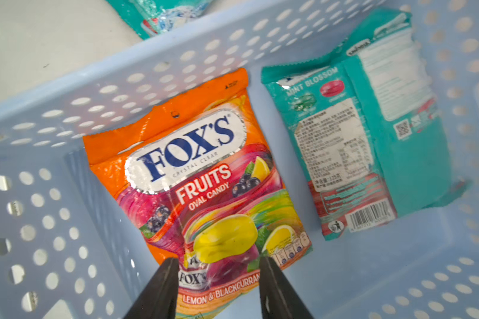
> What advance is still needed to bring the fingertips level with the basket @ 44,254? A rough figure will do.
2 centimeters
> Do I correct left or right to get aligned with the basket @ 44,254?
left
